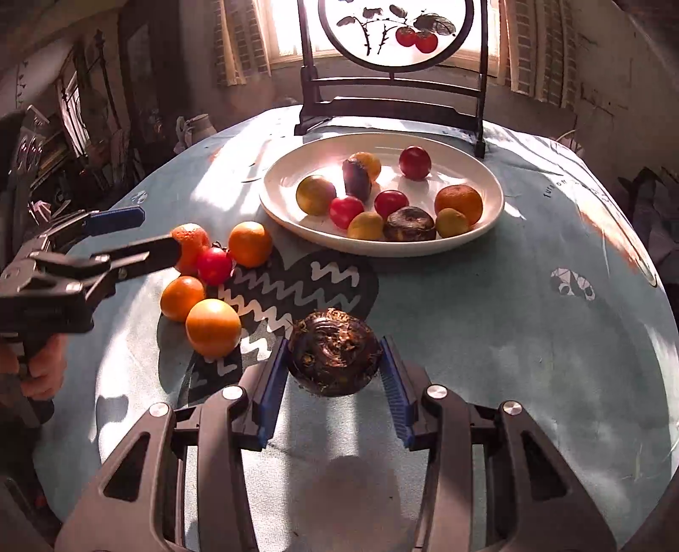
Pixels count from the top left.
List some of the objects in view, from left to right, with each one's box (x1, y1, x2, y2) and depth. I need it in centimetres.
- orange fruit: [160, 276, 205, 322]; 16.8 cm
- orange fruit: [185, 299, 241, 358]; 14.7 cm
- red tomato: [196, 245, 234, 286]; 19.9 cm
- orange fruit: [228, 222, 273, 268]; 20.2 cm
- white oval plate: [260, 132, 504, 257]; 32.8 cm
- yellow fruit: [296, 175, 337, 216]; 23.1 cm
- red tomato: [329, 196, 364, 230]; 21.5 cm
- yellow fruit: [347, 211, 384, 241]; 19.5 cm
- red tomato: [374, 190, 409, 220]; 22.1 cm
- red tomato: [399, 146, 432, 180]; 27.3 cm
- orange fruit: [434, 184, 483, 226]; 19.5 cm
- yellow fruit: [436, 208, 470, 238]; 18.6 cm

